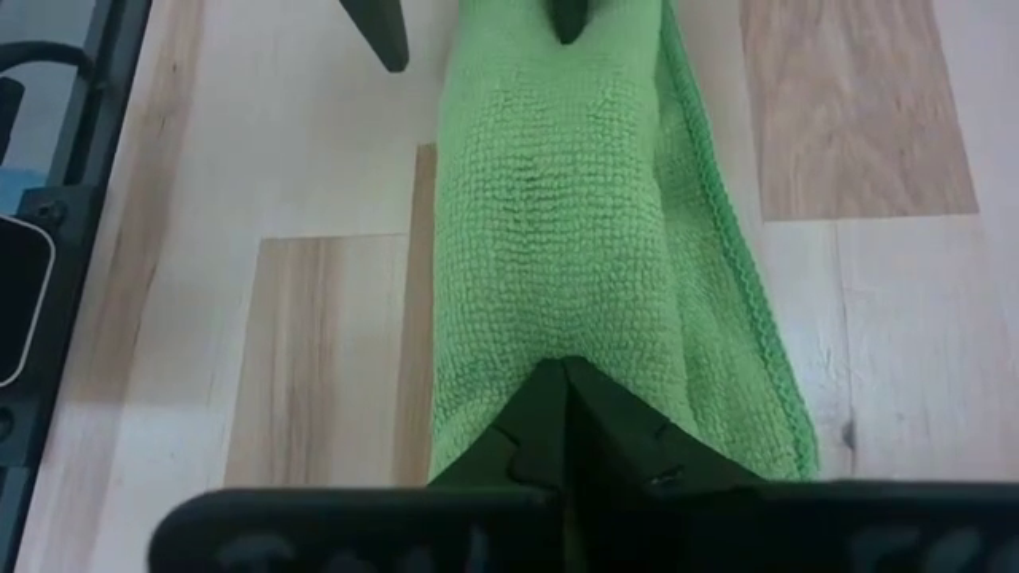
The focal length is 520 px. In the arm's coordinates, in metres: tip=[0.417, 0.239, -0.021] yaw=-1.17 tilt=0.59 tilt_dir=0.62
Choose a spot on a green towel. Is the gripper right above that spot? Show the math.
Green towel: at (596, 263)
Where the gripper would land: (560, 376)
Gap right in the image ~ 0.008 m
Gap up in the image ~ 0.022 m
Image right, in the arm's axes = (cos(yaw), sin(yaw)) = (cos(-1.17), sin(-1.17)) = (0.390, -0.921)
Image up, in the arm's axes = (-sin(yaw), cos(yaw)) = (0.921, 0.390)
Move = gap right * image right + gap up * image up = 0.008 * (0.390, -0.921) + 0.022 * (0.921, 0.390) = (0.023, 0.001) m
Goal = tip + move = (0.417, 0.239) + (0.023, 0.001) = (0.440, 0.240) m
Distance to move = sqrt(0.023**2 + 0.001**2) = 0.023 m
Lined up (within 0.02 m)? 0.023 >= 0.02, so no
